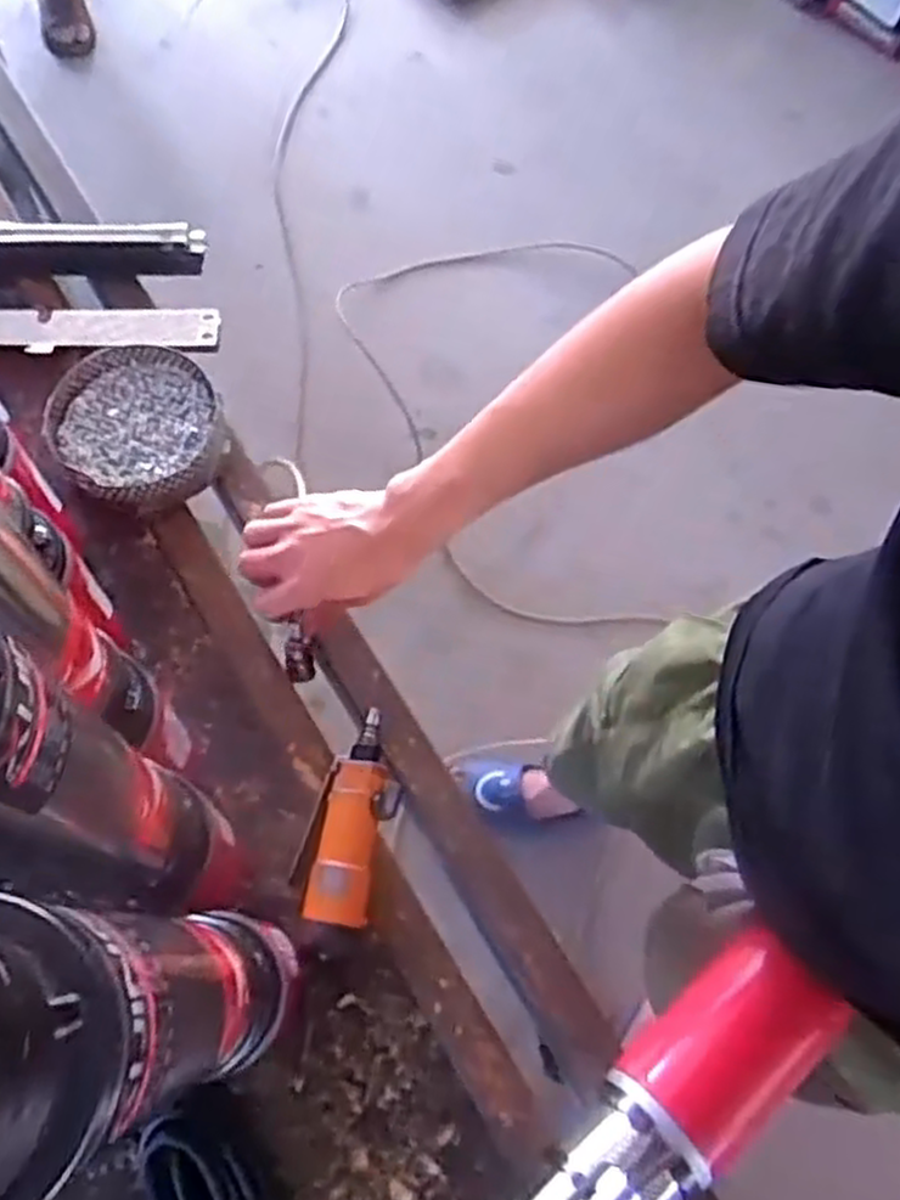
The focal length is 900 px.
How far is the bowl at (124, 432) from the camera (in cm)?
75.2
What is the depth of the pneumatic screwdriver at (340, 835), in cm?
62.9
